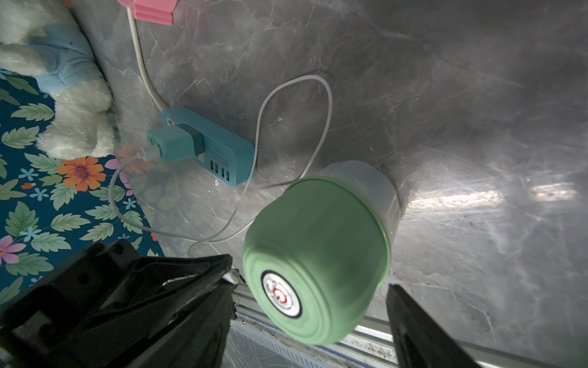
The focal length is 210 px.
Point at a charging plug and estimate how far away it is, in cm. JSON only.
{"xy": [178, 139], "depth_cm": 23.6}
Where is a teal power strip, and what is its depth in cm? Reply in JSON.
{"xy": [225, 157], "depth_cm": 24.3}
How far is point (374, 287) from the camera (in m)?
0.11
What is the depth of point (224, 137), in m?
0.26
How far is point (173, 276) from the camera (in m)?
0.17
